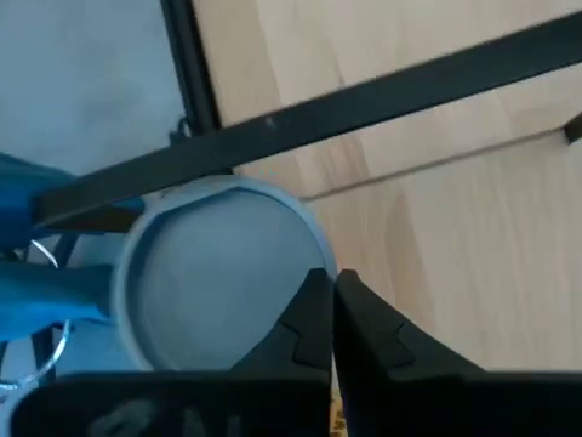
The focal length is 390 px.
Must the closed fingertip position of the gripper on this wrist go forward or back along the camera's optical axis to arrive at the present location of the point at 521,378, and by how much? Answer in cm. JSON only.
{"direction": "back", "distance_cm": 7.6}

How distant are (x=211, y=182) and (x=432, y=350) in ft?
0.28

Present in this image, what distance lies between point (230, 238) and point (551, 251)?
0.17 metres

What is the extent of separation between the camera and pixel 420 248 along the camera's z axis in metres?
0.22

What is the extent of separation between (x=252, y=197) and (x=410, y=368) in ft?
0.26

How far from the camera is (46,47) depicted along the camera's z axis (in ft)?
1.22

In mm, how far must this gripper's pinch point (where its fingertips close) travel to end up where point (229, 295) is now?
34

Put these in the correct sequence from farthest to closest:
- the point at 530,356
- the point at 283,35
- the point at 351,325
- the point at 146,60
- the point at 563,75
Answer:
the point at 146,60, the point at 283,35, the point at 563,75, the point at 530,356, the point at 351,325

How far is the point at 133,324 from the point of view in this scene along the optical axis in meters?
0.12

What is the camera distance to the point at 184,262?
4.89 inches

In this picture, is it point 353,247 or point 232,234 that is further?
point 353,247

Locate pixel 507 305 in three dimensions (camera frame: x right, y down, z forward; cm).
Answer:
(11.6, 4.6, 20.6)

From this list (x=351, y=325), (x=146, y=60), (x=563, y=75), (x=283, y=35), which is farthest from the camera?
(x=146, y=60)

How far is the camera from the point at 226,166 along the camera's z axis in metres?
0.11

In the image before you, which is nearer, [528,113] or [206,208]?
[206,208]

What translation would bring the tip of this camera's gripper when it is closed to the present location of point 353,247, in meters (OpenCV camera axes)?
(0.024, -0.001, 0.122)

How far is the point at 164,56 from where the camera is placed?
0.33m

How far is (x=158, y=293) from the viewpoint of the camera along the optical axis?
12.4 cm

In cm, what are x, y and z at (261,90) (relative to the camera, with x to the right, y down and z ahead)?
(-2.3, -9.9, 30.1)

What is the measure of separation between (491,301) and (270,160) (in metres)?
0.18

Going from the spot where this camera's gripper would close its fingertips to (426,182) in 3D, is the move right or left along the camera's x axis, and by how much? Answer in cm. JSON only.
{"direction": "right", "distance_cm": 6.4}

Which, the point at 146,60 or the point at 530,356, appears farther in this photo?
the point at 146,60

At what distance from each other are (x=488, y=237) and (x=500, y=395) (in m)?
0.20

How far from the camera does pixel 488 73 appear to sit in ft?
0.29

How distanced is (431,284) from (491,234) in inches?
1.67

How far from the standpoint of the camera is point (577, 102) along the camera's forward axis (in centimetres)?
23.9

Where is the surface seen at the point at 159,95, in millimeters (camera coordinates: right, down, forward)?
(-110, -103, 328)
